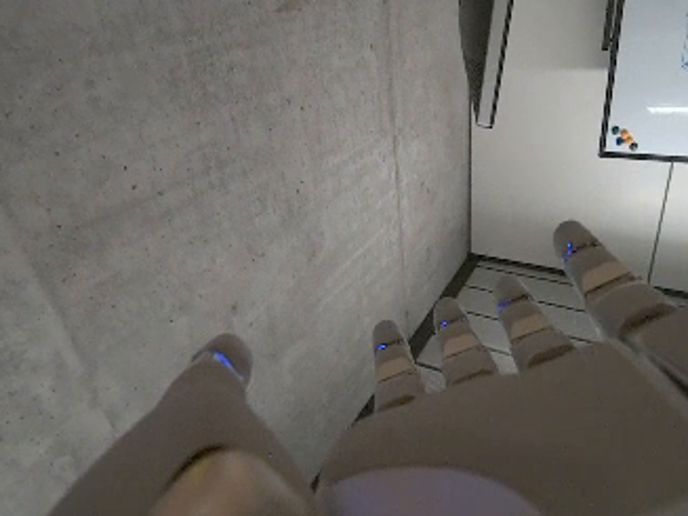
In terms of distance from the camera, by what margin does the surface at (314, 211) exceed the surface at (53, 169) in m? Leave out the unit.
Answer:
0.57
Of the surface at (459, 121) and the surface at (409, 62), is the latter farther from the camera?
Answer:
nope
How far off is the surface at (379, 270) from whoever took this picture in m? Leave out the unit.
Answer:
1.70
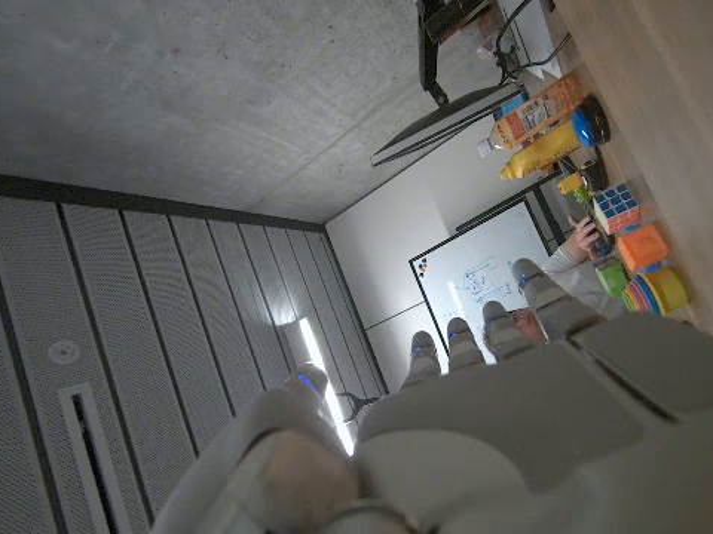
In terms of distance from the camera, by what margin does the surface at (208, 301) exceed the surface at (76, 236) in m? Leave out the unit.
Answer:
0.28
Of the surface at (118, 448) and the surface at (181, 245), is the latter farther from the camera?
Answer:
yep
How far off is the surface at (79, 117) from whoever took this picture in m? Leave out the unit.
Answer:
1.19
